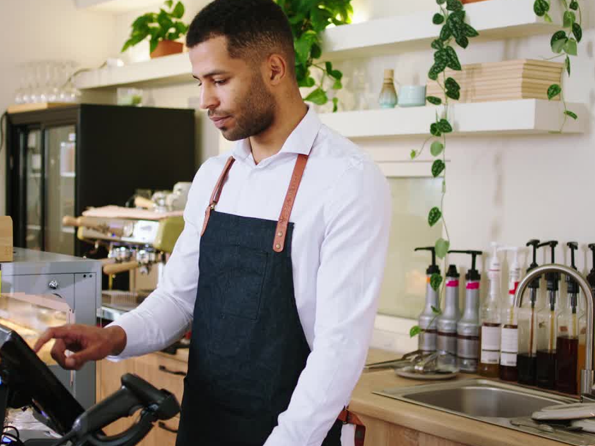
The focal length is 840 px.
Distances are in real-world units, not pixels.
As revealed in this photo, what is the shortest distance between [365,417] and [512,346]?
0.60 m

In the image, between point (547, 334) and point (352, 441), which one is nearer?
point (352, 441)

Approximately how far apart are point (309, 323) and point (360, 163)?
0.35 m

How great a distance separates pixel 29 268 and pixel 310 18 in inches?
72.1

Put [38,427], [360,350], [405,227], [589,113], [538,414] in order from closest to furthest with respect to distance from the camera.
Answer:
[360,350], [38,427], [538,414], [589,113], [405,227]

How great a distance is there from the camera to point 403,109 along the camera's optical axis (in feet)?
9.99

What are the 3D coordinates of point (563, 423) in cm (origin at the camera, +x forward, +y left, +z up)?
(231, -73, -55)

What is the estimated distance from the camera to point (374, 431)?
98.2 inches

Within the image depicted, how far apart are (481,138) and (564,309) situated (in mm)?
685

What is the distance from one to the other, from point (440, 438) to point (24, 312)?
116 cm

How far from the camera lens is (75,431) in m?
1.26

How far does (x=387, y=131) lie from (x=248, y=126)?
137 centimetres

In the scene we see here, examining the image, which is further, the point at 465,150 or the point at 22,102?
the point at 22,102

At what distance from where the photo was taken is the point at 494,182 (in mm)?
3045

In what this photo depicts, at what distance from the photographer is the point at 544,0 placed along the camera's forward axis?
8.71ft

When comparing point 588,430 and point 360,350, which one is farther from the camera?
point 588,430

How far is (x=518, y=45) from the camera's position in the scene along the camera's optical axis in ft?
9.73

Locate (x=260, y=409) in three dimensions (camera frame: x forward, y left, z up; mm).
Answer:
(1788, 78, -396)

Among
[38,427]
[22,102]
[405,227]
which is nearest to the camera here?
[38,427]

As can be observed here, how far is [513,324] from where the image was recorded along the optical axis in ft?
9.23

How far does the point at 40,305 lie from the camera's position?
2158mm

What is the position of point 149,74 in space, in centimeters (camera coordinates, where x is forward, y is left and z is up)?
(456, 81, 81)

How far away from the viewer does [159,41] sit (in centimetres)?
451
